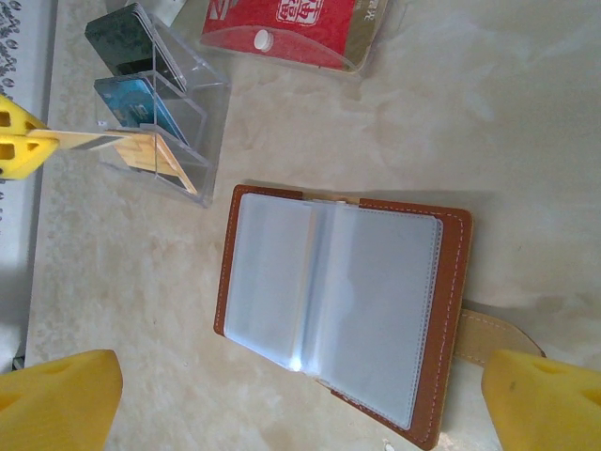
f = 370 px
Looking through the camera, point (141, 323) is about 34 centimeters away.
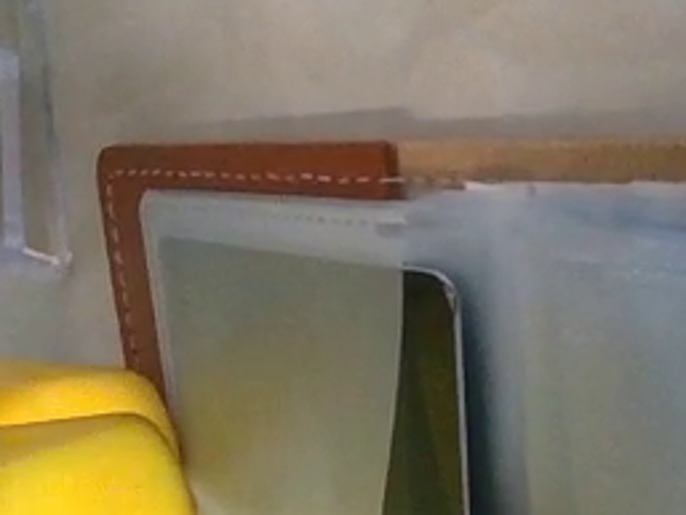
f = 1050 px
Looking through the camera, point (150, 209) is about 13 centimeters away.
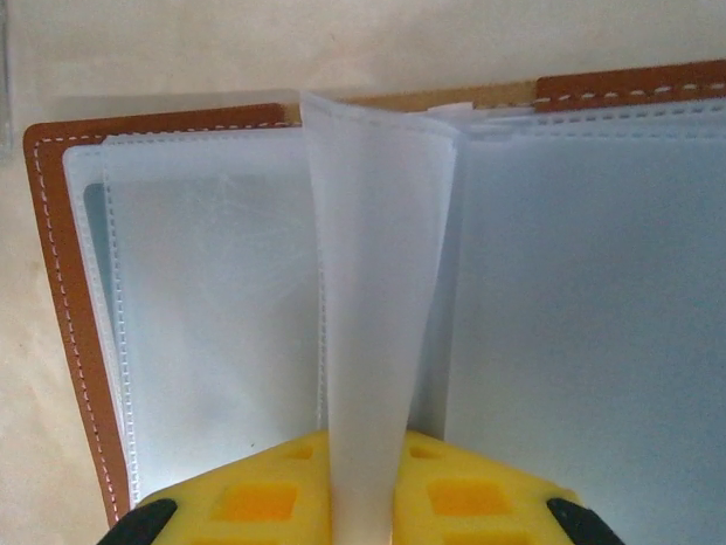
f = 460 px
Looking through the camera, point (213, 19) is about 9 centimeters away.
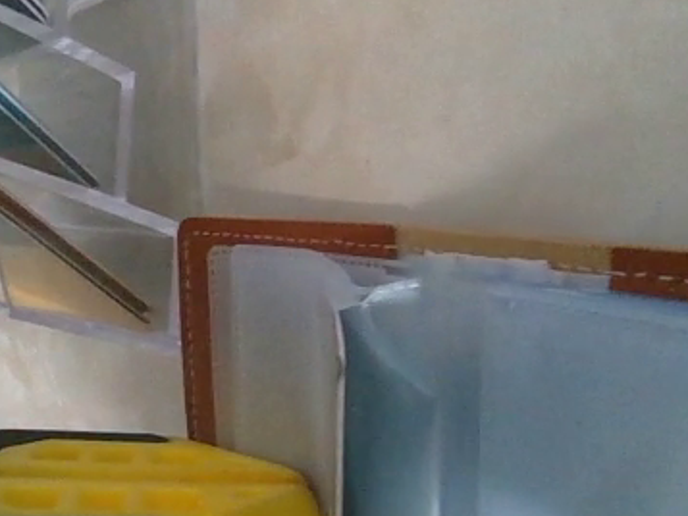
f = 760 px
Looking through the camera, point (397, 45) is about 13 centimeters away.
